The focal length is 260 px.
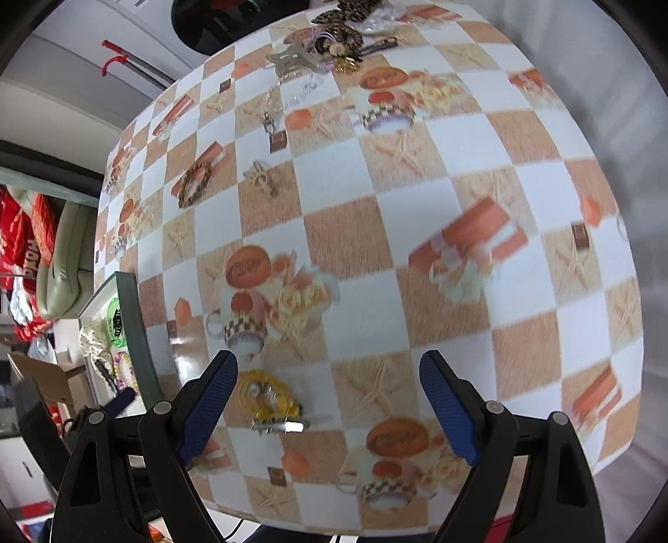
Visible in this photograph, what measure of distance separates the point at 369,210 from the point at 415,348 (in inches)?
4.61

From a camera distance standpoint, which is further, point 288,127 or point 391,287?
point 288,127

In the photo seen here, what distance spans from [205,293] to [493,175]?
30.1cm

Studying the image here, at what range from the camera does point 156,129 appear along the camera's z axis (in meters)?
0.333

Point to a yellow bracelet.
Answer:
(273, 398)

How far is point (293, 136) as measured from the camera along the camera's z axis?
0.243 metres

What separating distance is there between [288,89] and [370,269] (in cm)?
23.9

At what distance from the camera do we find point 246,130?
264 mm

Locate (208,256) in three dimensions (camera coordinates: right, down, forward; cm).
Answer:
(-13.4, -1.7, 25.6)

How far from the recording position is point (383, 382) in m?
0.192

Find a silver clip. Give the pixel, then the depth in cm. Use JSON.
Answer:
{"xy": [281, 426], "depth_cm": 21.1}

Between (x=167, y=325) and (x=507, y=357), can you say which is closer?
(x=507, y=357)

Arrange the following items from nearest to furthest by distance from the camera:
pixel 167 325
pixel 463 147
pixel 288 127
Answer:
pixel 463 147, pixel 288 127, pixel 167 325

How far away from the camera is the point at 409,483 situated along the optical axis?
0.553ft

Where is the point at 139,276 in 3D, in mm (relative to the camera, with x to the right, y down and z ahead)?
(-276, 3, 296)

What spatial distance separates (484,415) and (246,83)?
413 mm

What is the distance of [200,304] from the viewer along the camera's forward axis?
0.829 feet

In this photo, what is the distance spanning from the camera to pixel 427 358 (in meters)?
0.105

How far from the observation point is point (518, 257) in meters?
0.172
